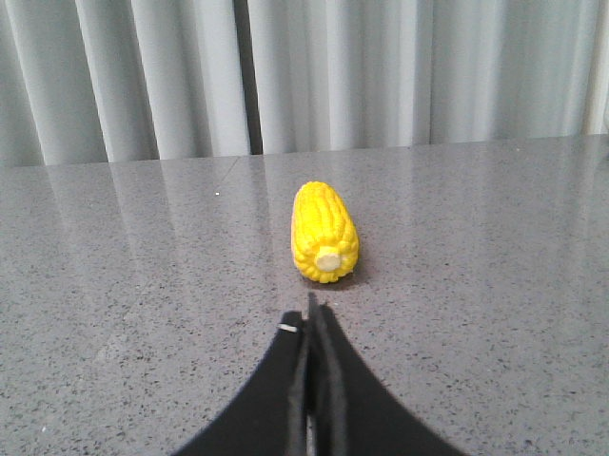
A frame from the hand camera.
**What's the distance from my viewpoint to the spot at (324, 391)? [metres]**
0.078 m

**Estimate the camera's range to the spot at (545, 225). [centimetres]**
42.8 cm

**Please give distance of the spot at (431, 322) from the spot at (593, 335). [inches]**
3.6 in

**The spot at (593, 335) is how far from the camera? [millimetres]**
275 mm

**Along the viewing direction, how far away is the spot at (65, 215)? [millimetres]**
547 mm

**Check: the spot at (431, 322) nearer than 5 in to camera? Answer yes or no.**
no

